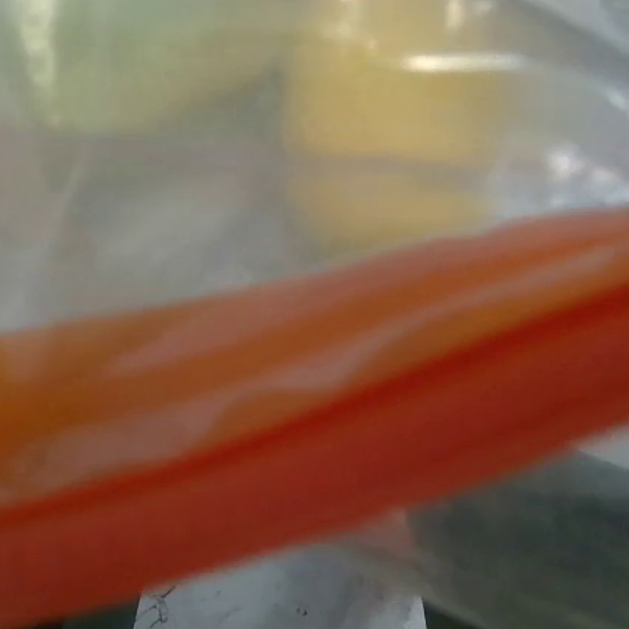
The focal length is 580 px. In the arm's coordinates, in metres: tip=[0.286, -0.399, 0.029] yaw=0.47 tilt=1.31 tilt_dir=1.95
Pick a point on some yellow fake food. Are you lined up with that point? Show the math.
Yellow fake food: at (401, 81)
Where the gripper would land if it went straight down: (269, 381)
Gap right in the image ≈ 0.052 m
Gap up in the image ≈ 0.126 m
Image right, in the arm's axes = (cos(yaw), sin(yaw)) = (cos(0.47), sin(0.47)) = (0.892, 0.453)
Image up, in the arm's axes = (-sin(yaw), cos(yaw)) = (-0.453, 0.892)
Move = gap right × image right + gap up × image up = 0.052 × (0.892, 0.453) + 0.126 × (-0.453, 0.892) = (-0.011, 0.136) m
Goal = tip + move = (0.286, -0.399) + (-0.011, 0.136) = (0.275, -0.263) m
Length of the move = √((-0.011)² + 0.136²) = 0.136 m
Lined up (within 0.02 m)? 0.136 ≥ 0.02, so no
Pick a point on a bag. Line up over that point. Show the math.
Bag: at (286, 236)
Where the gripper would land if it went straight down: (269, 381)
Gap right in the image ≈ 0.006 m
Gap up in the image ≈ 0.050 m
Image right, in the arm's axes = (cos(yaw), sin(yaw)) = (cos(0.47), sin(0.47)) = (0.892, 0.453)
Image up, in the arm's axes = (-sin(yaw), cos(yaw)) = (-0.453, 0.892)
Move = gap right × image right + gap up × image up = 0.006 × (0.892, 0.453) + 0.050 × (-0.453, 0.892) = (-0.017, 0.047) m
Goal = tip + move = (0.286, -0.399) + (-0.017, 0.047) = (0.269, -0.352) m
Length of the move = √((-0.017)² + 0.047²) = 0.050 m
Lined up to begin with (within 0.02 m)? 0.050 ≥ 0.02, so no
